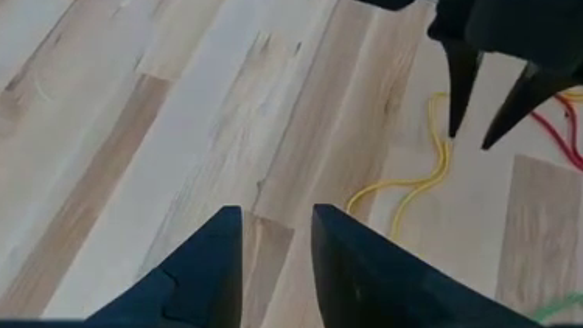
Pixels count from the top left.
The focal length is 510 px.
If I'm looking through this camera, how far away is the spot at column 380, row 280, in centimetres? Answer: About 7.4cm.
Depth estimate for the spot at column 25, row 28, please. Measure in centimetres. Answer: About 42.1cm.
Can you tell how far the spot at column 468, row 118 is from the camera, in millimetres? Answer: About 404mm.
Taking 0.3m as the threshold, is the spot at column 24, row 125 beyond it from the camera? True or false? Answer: True.
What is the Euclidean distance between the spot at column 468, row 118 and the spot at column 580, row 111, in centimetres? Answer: About 8.8cm.
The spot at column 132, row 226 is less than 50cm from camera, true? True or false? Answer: True.
